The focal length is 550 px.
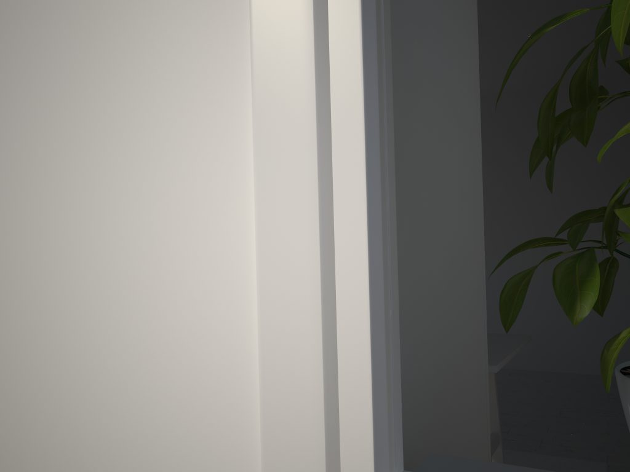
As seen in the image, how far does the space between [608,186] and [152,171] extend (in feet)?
16.6

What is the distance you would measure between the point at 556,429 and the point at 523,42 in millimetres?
2655

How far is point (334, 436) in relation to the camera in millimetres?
281

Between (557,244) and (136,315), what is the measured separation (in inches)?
12.6

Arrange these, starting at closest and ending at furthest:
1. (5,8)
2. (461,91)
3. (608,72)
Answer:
(5,8)
(461,91)
(608,72)

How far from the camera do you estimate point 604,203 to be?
4664 mm

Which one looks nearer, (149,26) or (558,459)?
(149,26)

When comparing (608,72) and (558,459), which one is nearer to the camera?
(558,459)

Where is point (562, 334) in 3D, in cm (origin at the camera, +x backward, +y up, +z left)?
(-483, -69, -219)

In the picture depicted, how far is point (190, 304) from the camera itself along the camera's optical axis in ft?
1.10

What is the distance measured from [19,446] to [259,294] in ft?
0.86

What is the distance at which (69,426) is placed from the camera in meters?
0.39

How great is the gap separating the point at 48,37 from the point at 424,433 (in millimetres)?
542

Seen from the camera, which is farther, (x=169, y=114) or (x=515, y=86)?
(x=515, y=86)

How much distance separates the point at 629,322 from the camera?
180 inches

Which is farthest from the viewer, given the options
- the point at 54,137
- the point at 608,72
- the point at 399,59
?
the point at 608,72

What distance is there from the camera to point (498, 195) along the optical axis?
16.7ft

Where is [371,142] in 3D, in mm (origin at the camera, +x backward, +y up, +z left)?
(-272, 57, -28)

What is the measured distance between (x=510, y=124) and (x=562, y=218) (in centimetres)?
99

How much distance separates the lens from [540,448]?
2.93 meters

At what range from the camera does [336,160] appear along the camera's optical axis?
28 cm

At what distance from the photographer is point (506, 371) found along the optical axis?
4.93 meters

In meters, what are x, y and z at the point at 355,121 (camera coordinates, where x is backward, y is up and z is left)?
(-0.27, 0.07, -0.02)
